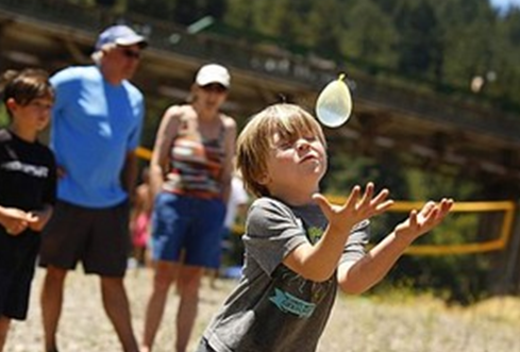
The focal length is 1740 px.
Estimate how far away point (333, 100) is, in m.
4.620
